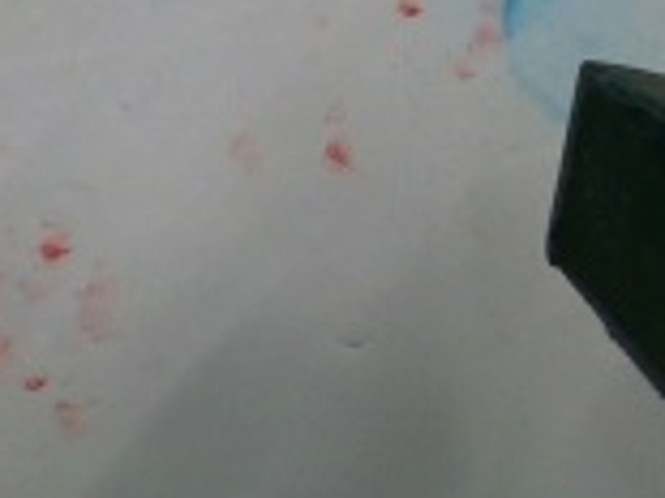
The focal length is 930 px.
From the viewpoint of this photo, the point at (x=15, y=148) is 0.147 metres away.
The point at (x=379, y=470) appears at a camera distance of 0.122 metres.
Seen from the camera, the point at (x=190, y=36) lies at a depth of 0.154 metres.
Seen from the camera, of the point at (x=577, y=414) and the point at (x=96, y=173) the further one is the point at (x=96, y=173).
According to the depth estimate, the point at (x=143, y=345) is 0.131 metres from the camera.
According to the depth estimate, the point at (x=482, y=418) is 0.124 metres from the camera.
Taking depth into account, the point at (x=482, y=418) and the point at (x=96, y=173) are 0.068 metres apart.
